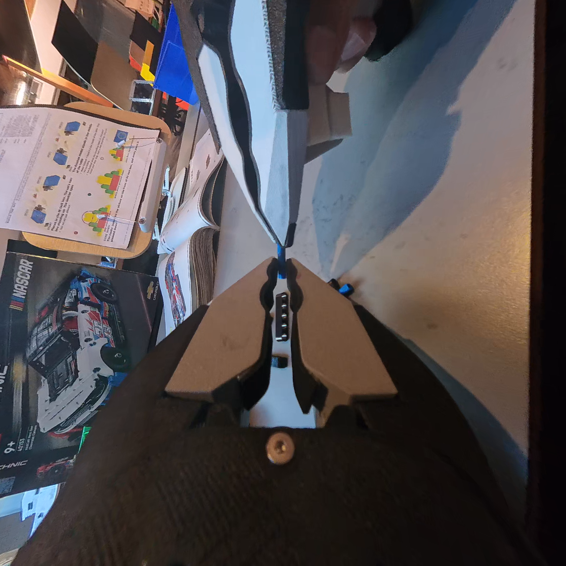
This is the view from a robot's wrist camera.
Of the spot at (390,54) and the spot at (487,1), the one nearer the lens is the spot at (487,1).
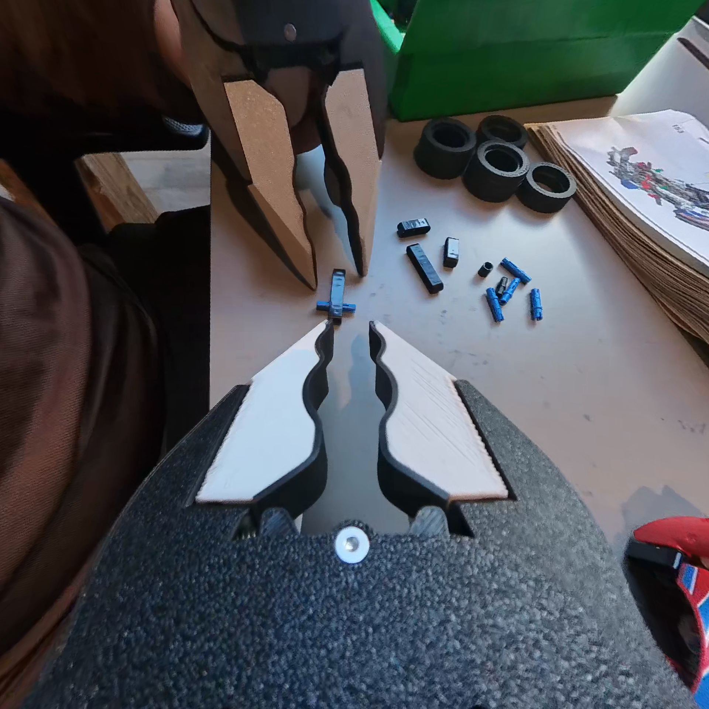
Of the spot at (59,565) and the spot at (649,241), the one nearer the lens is the spot at (59,565).
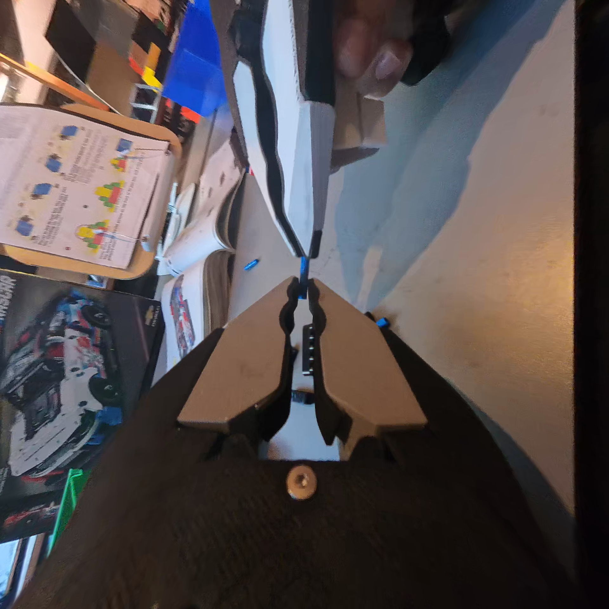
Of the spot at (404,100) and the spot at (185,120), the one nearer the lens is the spot at (404,100).
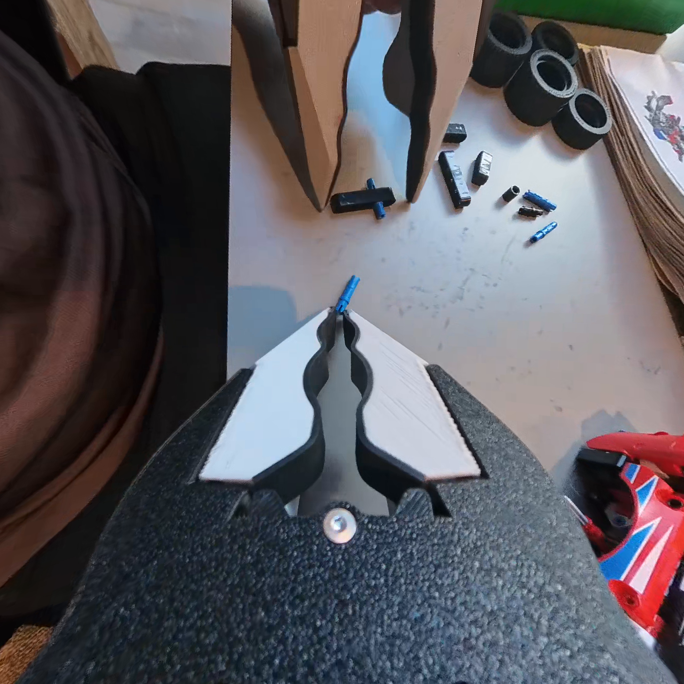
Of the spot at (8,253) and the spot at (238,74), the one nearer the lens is the spot at (8,253).
